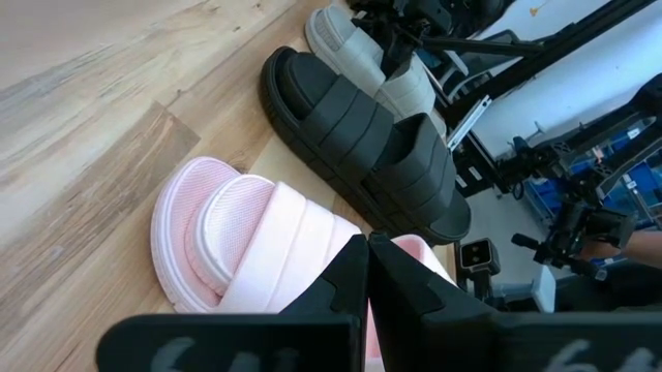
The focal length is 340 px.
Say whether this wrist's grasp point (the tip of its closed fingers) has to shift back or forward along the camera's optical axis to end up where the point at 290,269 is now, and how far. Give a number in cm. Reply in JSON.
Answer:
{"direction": "forward", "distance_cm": 8.7}

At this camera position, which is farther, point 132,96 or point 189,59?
point 189,59

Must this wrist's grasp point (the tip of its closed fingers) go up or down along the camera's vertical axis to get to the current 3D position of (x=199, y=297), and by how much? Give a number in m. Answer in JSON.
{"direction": "down", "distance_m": 0.041}

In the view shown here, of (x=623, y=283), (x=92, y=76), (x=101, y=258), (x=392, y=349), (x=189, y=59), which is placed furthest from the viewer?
(x=623, y=283)

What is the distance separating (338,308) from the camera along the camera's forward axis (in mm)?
60

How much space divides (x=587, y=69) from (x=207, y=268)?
440.4cm

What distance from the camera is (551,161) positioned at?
0.800m

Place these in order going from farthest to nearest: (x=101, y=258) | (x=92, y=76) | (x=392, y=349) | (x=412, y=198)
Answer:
1. (x=412, y=198)
2. (x=92, y=76)
3. (x=101, y=258)
4. (x=392, y=349)

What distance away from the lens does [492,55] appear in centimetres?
77.9

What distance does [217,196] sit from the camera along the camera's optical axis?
19.1 centimetres

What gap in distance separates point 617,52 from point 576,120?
0.709 m

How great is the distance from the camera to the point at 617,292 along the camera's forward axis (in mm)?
1134

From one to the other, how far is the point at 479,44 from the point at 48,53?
712 millimetres

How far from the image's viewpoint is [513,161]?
0.877 m

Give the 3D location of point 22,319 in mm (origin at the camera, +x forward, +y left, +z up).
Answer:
(143, 134, -56)

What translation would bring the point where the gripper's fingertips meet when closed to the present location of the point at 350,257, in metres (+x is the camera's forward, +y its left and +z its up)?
(-0.025, 0.006, 0.002)

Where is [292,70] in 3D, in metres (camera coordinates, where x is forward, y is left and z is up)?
(0.312, 0.039, 0.111)

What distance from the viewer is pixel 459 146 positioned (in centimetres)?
83.9

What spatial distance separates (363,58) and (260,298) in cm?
36.0

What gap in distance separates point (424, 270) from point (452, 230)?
322mm

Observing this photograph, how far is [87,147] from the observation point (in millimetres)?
193

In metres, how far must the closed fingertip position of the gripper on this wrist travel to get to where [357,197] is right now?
0.239

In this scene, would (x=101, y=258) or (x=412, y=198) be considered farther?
(x=412, y=198)

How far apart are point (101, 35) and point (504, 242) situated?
3851 mm

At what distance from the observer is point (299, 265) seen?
0.201m

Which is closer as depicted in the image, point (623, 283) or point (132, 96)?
point (132, 96)

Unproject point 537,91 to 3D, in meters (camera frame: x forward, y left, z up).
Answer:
(3.662, -2.240, 1.083)
